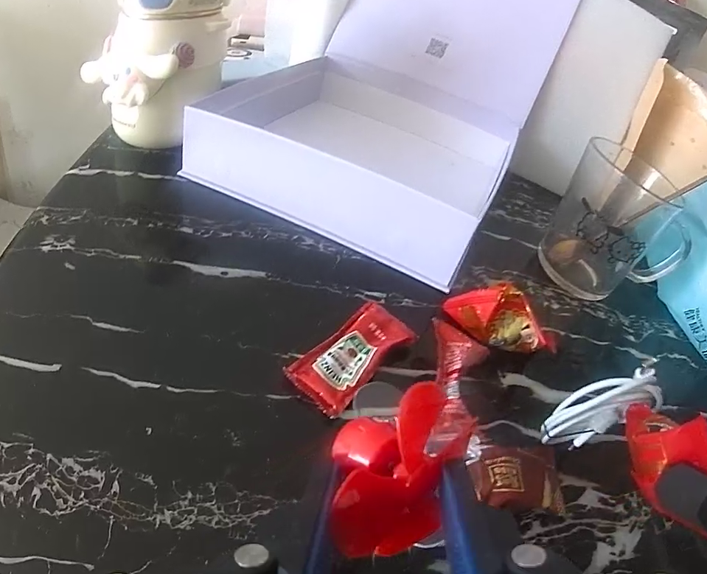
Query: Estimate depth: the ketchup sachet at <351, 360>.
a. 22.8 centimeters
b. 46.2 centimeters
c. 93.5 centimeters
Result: a
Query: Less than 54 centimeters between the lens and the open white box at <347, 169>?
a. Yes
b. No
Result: a
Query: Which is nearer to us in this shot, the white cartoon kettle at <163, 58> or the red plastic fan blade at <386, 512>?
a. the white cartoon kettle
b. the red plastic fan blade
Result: b
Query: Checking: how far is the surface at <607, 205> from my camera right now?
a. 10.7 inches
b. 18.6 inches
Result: a
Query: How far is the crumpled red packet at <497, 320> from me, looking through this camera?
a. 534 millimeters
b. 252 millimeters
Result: b
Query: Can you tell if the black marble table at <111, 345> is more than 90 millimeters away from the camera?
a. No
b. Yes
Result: b
